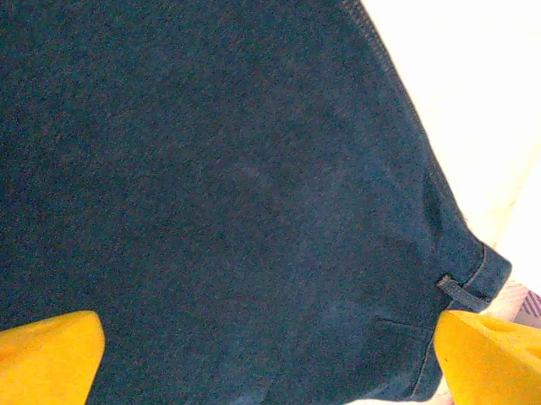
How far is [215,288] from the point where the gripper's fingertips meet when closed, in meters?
0.10

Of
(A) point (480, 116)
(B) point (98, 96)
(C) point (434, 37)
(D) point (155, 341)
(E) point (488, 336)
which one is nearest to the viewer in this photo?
(E) point (488, 336)

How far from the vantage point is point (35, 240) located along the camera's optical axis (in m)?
0.14

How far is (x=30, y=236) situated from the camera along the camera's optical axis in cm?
13.5

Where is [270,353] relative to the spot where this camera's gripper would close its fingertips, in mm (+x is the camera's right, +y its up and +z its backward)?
(2, -58, -112)

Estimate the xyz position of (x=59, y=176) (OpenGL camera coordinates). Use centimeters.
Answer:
(-8.4, 1.1, -13.4)

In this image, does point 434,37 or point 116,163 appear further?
point 434,37

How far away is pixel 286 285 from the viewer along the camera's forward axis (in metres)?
0.21

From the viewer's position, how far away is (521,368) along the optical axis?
0.209 feet

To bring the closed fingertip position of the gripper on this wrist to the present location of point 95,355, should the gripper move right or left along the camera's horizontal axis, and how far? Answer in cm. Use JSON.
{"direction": "left", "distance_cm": 4.8}

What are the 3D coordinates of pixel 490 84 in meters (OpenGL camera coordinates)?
(0.208, 0.110, -0.303)

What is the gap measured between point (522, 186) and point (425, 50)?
286 mm

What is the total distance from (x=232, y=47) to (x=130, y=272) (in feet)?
0.39

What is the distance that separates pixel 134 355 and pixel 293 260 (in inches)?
4.02

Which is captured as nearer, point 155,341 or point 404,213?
point 155,341

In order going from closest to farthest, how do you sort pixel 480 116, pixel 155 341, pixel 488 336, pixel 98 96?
pixel 488 336, pixel 98 96, pixel 155 341, pixel 480 116

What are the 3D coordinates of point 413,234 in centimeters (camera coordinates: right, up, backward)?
(11.9, -2.5, -26.7)

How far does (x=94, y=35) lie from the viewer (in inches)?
4.96

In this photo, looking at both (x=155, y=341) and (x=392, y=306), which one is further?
(x=392, y=306)

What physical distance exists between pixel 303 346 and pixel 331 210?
0.308ft

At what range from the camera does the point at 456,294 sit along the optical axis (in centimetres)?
31.2

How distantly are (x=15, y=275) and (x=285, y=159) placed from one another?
138mm

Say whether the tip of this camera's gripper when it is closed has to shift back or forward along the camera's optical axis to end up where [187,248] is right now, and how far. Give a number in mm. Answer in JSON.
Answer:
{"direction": "forward", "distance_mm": 76}

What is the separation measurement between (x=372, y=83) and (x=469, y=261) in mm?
202

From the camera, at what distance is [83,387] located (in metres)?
0.09

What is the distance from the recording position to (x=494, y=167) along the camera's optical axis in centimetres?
35.8

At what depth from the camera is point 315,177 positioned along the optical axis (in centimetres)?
20.4
